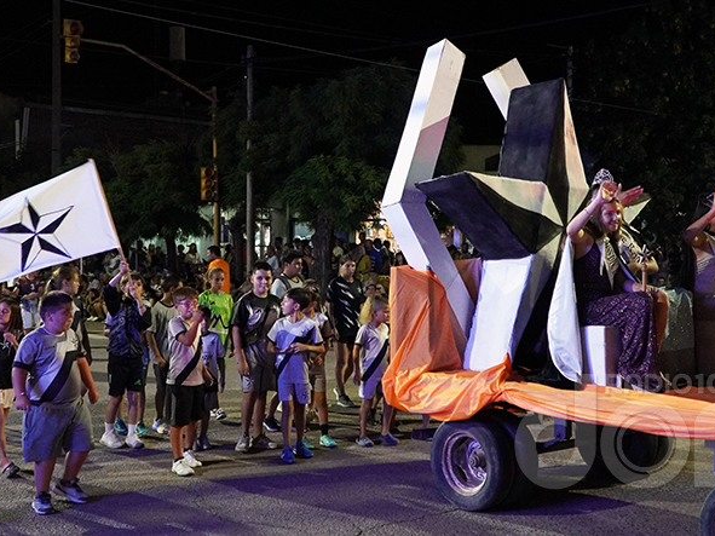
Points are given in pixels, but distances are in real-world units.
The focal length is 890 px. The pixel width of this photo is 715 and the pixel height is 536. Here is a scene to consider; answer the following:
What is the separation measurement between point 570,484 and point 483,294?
70.5 inches

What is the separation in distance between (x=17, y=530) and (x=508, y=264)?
391 centimetres

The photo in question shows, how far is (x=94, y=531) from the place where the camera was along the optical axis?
5.91 m

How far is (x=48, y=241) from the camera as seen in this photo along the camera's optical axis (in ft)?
23.9

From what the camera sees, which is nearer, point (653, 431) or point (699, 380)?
point (653, 431)

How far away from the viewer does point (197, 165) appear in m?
24.4

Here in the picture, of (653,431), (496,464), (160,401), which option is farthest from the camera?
(160,401)

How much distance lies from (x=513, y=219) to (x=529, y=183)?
0.40m

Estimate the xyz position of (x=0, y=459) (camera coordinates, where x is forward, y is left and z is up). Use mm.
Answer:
(7543, 3056, -1637)

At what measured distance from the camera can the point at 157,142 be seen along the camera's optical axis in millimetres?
25885

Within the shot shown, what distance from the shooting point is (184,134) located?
27.7 metres

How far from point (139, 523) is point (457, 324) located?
2741mm

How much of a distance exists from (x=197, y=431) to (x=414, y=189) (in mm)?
3713

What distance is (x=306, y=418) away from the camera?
9887 millimetres

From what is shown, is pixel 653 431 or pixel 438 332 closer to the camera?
pixel 653 431

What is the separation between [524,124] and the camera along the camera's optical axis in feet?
23.4

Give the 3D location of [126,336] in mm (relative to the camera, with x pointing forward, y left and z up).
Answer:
(8483, 2217, -662)

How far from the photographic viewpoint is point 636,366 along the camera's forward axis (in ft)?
20.1

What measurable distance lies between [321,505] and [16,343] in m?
3.18

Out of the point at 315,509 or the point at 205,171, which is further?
the point at 205,171

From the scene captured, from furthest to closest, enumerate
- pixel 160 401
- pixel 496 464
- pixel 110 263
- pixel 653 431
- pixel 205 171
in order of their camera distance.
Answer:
pixel 110 263, pixel 205 171, pixel 160 401, pixel 496 464, pixel 653 431

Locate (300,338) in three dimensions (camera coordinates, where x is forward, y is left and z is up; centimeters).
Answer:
(805, 52, -64)

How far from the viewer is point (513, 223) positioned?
6368mm
